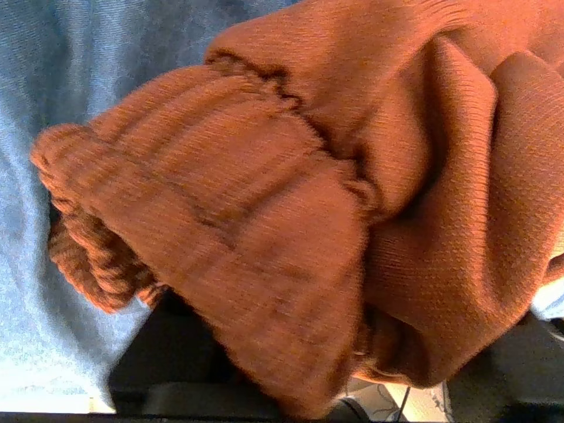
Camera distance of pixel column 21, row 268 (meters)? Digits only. 0.139
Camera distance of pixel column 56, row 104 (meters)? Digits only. 0.123
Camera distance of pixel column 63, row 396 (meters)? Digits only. 0.206
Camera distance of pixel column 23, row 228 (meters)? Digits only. 0.132
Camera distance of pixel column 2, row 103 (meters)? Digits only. 0.112
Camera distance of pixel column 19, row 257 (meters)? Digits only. 0.136
